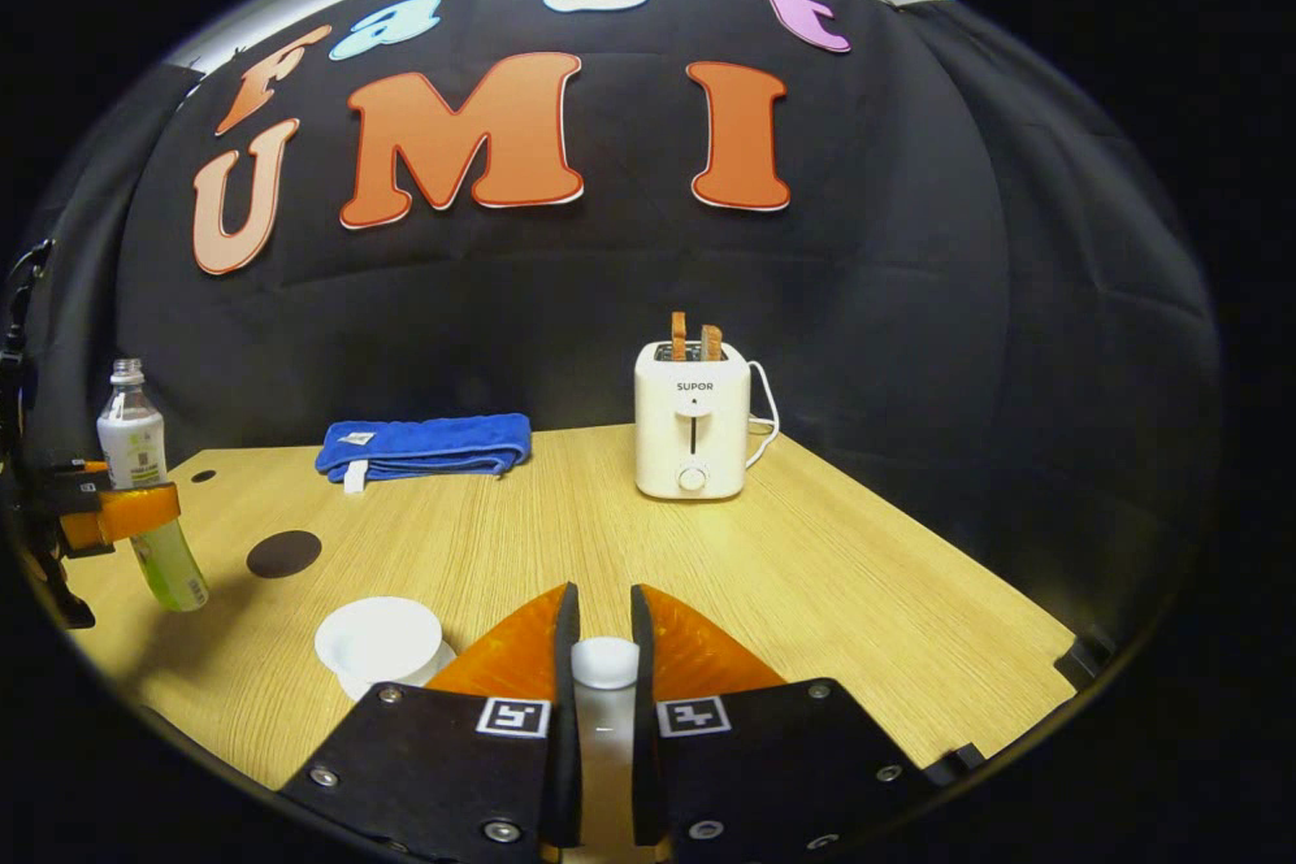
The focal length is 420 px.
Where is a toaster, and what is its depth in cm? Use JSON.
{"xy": [690, 391], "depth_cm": 41.7}
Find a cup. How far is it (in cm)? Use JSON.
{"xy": [378, 645], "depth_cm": 17.8}
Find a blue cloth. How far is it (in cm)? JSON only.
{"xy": [482, 443], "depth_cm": 59.7}
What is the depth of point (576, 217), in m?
0.561
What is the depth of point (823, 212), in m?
0.558
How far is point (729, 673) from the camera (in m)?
0.076
